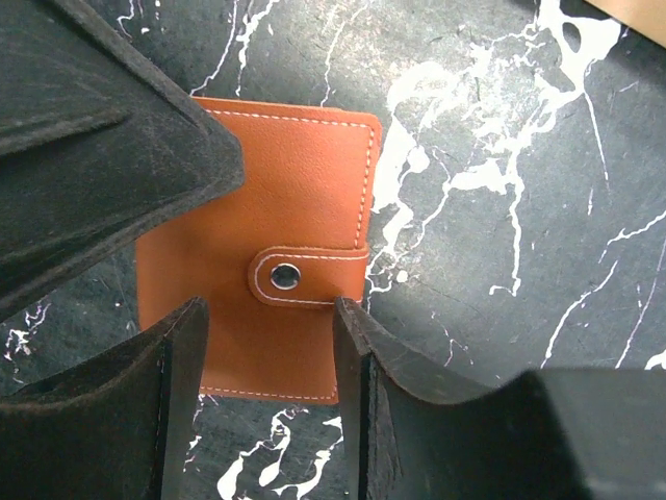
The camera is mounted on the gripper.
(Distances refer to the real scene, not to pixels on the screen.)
Q1. How far would I have to move to get from point (95, 438) to point (193, 60) in a straight line? Round it.
A1. 0.13 m.

Q2. Assess if point (604, 242) is at a larger distance from the camera than point (95, 438). Answer yes or no.
A2. Yes.

Q3. Depth of point (611, 119) from the viewer? Round it.
A3. 0.16 m.

Q4. distance from camera to point (504, 208)? Round it.
A4. 0.17 m.

Q5. How much more depth does point (193, 60) have than point (164, 218)? Round it.
A5. 0.05 m.

Q6. distance between point (651, 339) and point (604, 242)? Round it.
A6. 0.05 m.

Q7. How far from the camera would you say point (651, 339) is? Round it.
A7. 0.19 m.

